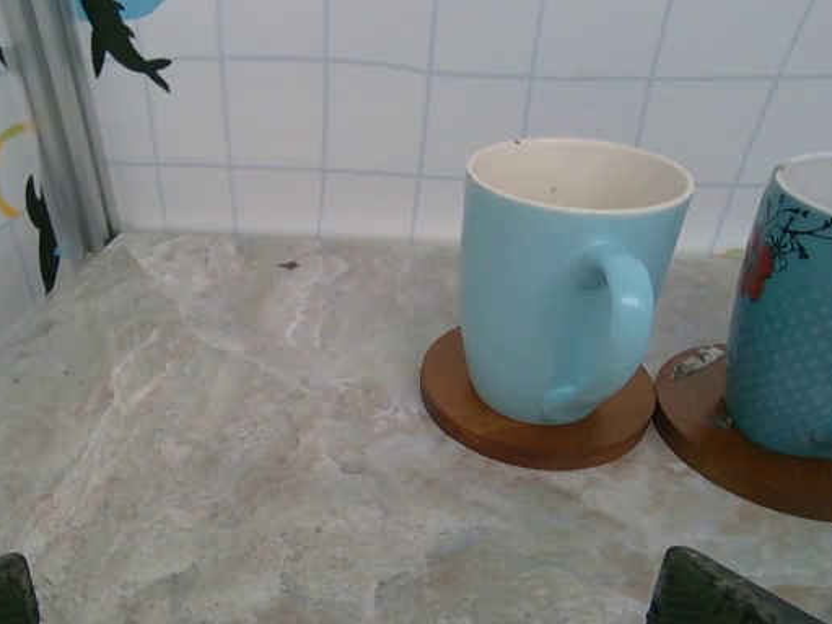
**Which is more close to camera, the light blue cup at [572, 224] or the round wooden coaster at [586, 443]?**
The light blue cup

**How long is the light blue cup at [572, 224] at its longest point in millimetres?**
121 millimeters

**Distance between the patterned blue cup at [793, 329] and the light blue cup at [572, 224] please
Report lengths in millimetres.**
96 millimeters

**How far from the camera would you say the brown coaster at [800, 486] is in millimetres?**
249 millimeters

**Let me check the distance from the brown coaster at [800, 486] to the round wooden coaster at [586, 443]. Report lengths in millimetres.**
80 millimeters

